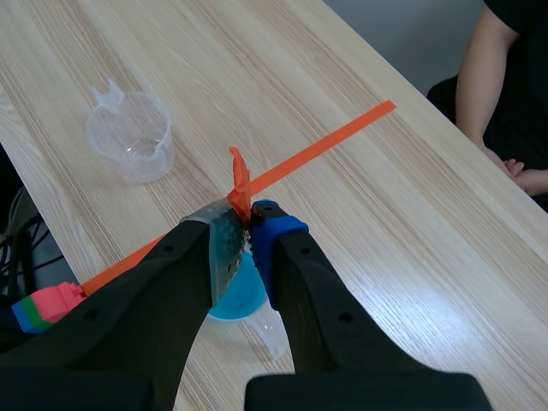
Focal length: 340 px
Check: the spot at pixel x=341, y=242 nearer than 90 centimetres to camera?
yes
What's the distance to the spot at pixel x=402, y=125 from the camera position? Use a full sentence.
Looking through the camera, the spot at pixel x=402, y=125 is about 55.4 centimetres away.
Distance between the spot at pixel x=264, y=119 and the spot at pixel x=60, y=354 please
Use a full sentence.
The vector from the spot at pixel x=264, y=119 to the spot at pixel x=60, y=354 has a length of 49.1 centimetres.
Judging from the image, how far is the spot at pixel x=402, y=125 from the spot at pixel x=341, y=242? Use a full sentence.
The distance from the spot at pixel x=402, y=125 to the spot at pixel x=341, y=242 is 23.9 centimetres.
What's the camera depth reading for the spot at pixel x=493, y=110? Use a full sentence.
The spot at pixel x=493, y=110 has a depth from the camera of 71.9 centimetres.
